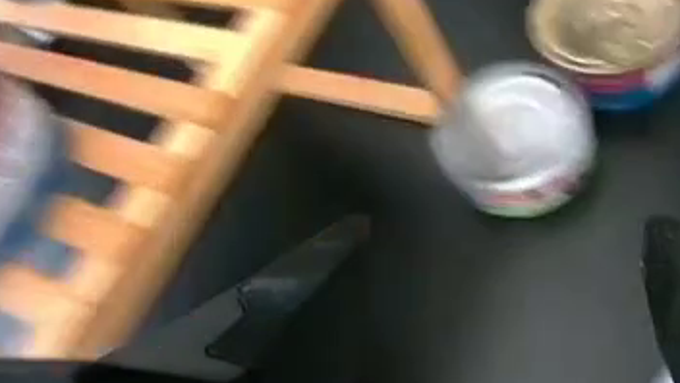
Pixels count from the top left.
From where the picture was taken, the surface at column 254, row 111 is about 24.7 cm away.
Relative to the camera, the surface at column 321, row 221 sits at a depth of 40.0 cm.
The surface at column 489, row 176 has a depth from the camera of 32.0 cm.
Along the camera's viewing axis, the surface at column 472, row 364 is 31.4 cm out.
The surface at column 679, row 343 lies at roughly 8.7 cm from the camera.
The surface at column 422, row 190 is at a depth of 37.7 cm.
